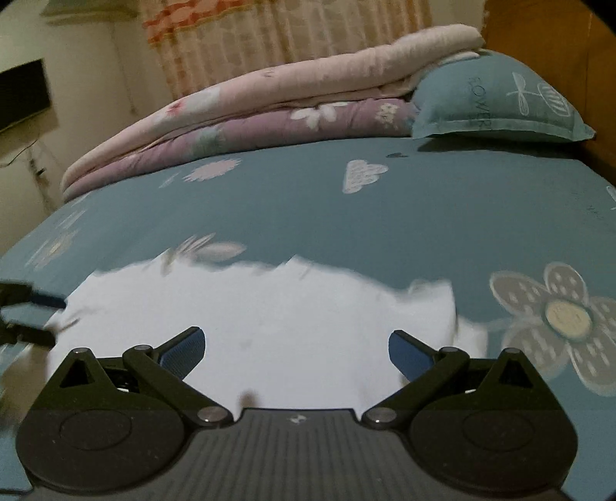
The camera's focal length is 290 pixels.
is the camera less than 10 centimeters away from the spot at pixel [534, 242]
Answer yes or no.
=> No.
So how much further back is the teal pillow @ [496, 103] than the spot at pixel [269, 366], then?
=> It's 20 centimeters farther away.
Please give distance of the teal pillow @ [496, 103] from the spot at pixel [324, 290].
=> I'd say 49 centimeters.
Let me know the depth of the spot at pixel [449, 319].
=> I'd estimate 17 centimeters.
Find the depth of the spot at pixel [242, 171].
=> It's about 55 centimeters away.
